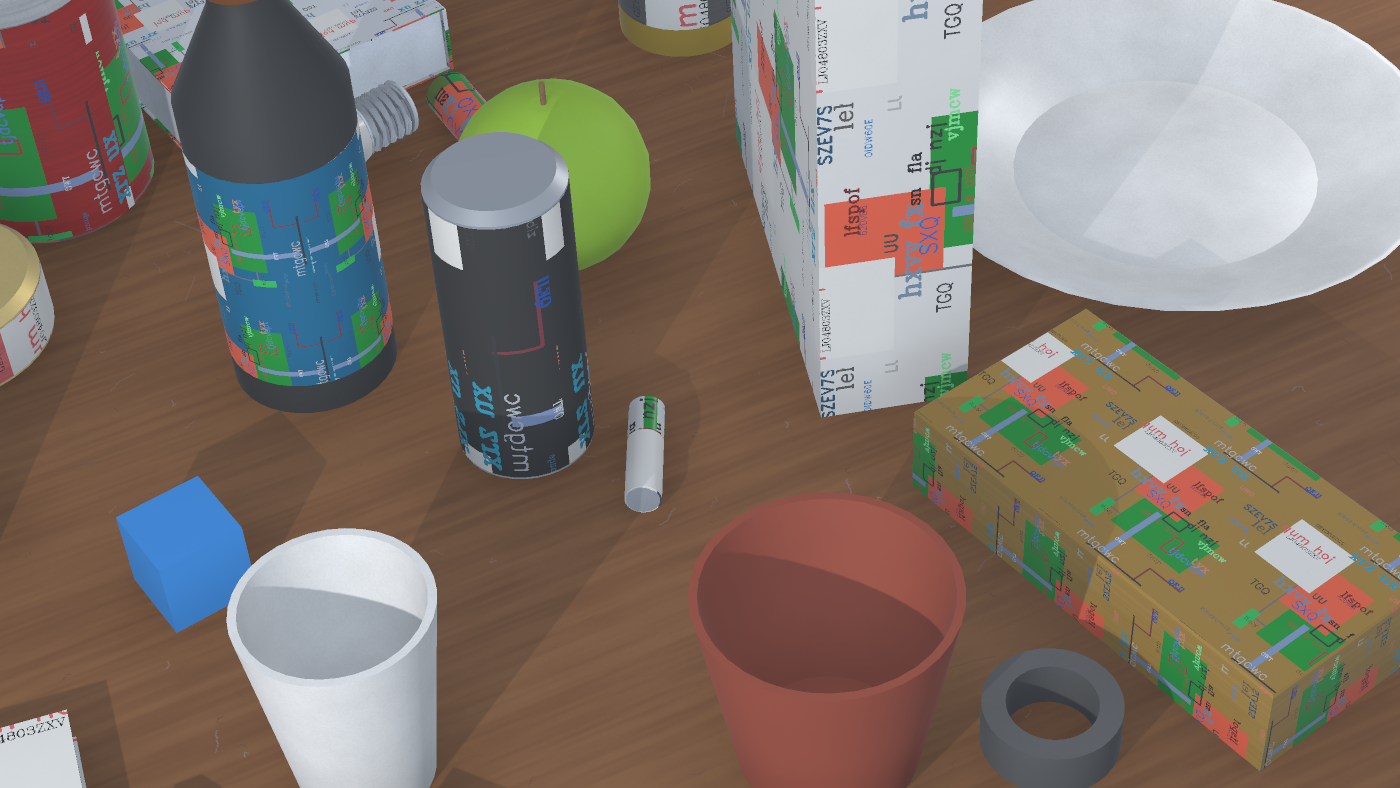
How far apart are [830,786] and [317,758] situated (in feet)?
0.553

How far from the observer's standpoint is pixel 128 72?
3.493 feet

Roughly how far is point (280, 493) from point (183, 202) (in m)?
0.192

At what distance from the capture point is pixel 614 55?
3.809 ft

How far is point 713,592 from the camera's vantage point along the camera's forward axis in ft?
2.715

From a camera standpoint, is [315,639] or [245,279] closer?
[315,639]

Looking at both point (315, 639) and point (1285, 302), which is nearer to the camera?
point (315, 639)

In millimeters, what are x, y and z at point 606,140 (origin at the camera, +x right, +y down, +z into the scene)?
(-38, -102, 1006)

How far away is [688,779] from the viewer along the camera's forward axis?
855 mm

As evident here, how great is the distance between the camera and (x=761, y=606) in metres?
0.854

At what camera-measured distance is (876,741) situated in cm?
80.1

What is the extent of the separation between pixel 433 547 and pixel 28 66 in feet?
0.876

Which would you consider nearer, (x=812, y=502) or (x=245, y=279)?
(x=812, y=502)

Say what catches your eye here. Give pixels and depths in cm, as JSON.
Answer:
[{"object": "box", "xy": [1170, 533], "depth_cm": 87.3}, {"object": "block", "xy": [185, 552], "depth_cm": 89.6}]

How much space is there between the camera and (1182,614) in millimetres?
846

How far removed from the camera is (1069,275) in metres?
1.010

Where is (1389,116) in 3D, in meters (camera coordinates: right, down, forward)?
(0.297, -0.120, 1.073)

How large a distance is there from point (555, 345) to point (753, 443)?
3.89 inches
